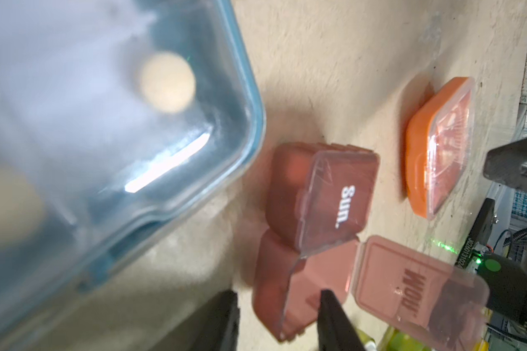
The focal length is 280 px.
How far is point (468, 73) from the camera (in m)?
0.23
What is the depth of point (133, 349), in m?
0.07
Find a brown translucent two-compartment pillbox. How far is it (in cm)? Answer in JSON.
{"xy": [323, 188], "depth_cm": 8.5}
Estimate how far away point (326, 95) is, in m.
0.11
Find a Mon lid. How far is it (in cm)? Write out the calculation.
Location: (414, 285)
Opposite edges: (401, 331), (435, 259)
Apparent span = √((435 - 401)² + (331 - 259)²) = 80 px
Actual span ≈ 2.9 cm
Distance from the camera = focal length · actual span / apparent span = 280 · 2.9 / 80 = 10.2 cm
